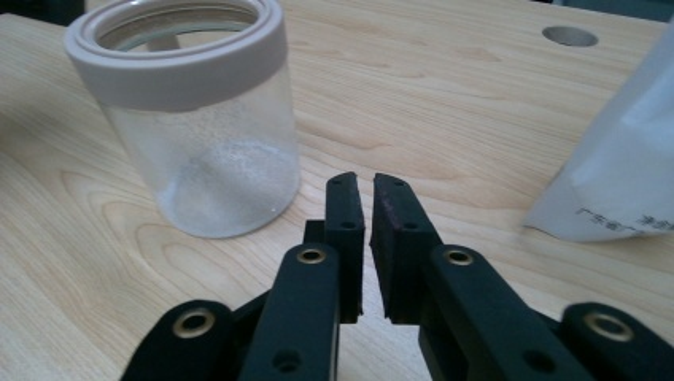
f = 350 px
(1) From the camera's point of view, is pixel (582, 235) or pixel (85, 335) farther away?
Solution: pixel (582, 235)
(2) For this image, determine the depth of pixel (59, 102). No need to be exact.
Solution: Approximately 26 centimetres.
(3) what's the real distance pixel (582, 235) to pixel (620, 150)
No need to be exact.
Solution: roughly 5 centimetres
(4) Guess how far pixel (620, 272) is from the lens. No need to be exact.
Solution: I'd estimate 16 centimetres.
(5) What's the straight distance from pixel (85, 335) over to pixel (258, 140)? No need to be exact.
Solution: Best guess: 11 centimetres.
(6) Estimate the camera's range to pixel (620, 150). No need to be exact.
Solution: Looks like 13 centimetres.
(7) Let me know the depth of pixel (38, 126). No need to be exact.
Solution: That's 24 centimetres.
